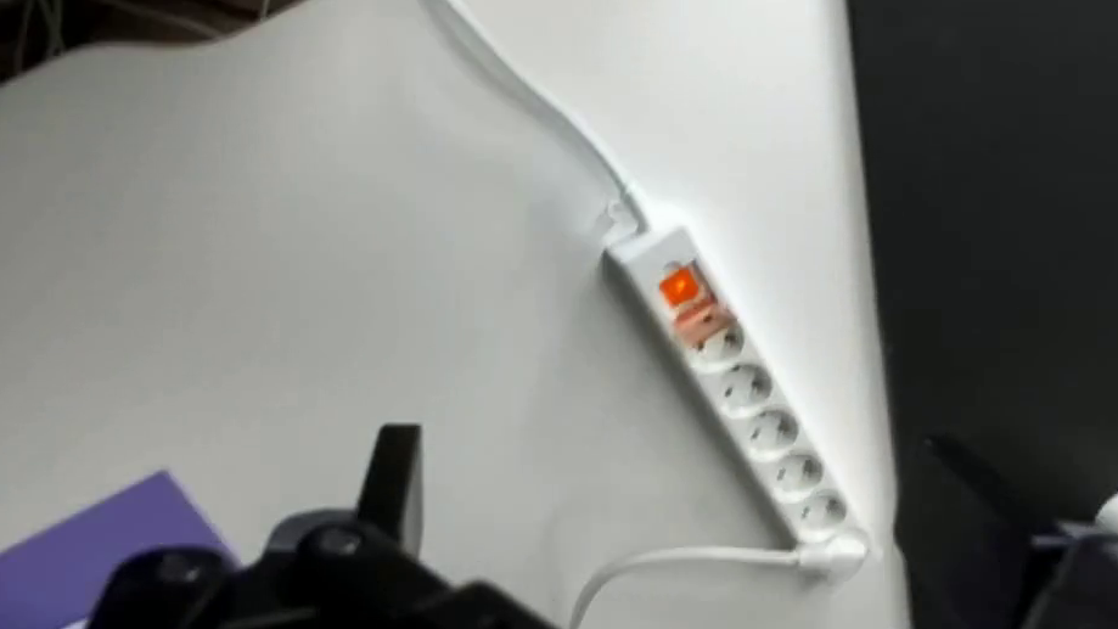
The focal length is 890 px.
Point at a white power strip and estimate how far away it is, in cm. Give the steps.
Pixel: (658, 258)
Edges: (708, 409), (770, 369)
Size in pixels = √((770 − 708)² + (409 − 369)²) = 74 px
Real size ≈ 5.1 cm
Depth = focal length × real size / size in pixels = 890 × 5.1 / 74 = 61.3 cm
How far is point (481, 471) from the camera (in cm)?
63.5
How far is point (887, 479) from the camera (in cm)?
69.9
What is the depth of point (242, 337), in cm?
57.0
